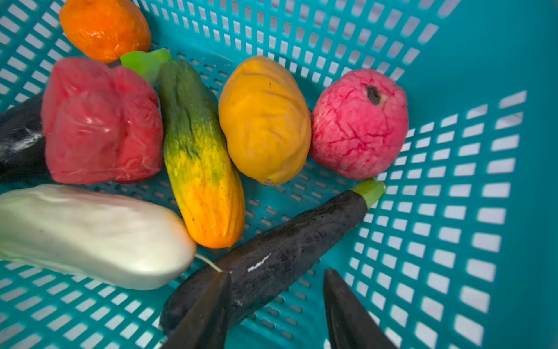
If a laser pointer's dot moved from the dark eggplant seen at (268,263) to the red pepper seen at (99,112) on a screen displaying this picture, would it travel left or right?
left

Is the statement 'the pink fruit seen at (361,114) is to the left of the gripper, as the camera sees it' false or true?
false

